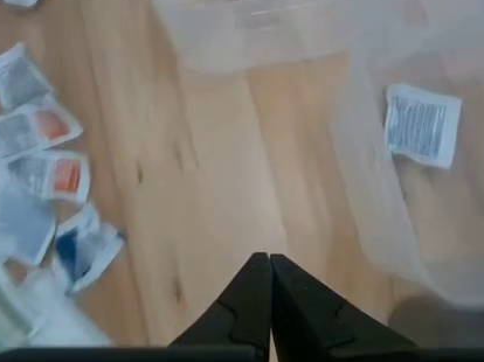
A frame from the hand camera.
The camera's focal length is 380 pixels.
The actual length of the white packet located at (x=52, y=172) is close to 2.0 inches.
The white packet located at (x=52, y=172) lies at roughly 9.3 inches from the camera.
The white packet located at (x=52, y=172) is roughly 1.2 inches across.
